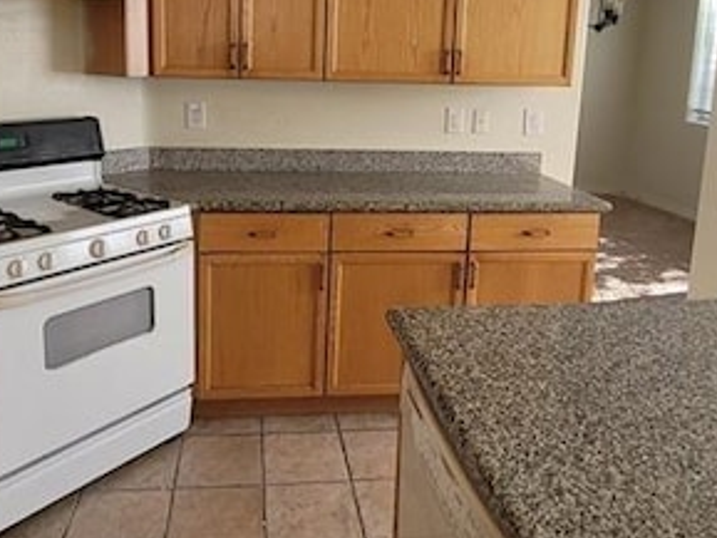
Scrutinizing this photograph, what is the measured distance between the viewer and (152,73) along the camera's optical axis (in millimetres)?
2404

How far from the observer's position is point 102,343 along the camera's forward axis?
2116 mm

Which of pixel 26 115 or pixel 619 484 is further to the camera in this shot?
pixel 26 115

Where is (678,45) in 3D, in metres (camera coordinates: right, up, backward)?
(2.97, 2.12, -6.09)

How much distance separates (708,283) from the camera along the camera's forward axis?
11.7 feet

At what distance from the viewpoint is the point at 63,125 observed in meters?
2.37

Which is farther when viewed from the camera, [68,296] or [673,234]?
[673,234]

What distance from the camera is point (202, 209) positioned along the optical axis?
2.34 meters

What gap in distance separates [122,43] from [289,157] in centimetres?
88

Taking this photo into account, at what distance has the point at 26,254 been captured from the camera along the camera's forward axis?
71.4 inches

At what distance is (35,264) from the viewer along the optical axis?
1.84 meters

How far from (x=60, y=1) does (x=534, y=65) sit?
1.90 meters

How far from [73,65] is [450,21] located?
1.50 meters

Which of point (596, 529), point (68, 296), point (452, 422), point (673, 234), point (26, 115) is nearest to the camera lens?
point (596, 529)

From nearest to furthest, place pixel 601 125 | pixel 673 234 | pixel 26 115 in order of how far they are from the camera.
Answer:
pixel 26 115
pixel 673 234
pixel 601 125

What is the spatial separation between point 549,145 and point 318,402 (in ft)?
5.08

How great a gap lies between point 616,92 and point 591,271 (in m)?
4.82

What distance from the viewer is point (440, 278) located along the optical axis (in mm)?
2603

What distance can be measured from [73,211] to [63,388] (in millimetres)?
555

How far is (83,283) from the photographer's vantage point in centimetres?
197

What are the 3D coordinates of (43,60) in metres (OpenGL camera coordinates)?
(-1.20, 0.79, -2.34)

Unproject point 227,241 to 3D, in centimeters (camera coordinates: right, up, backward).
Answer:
(-49, 12, -241)
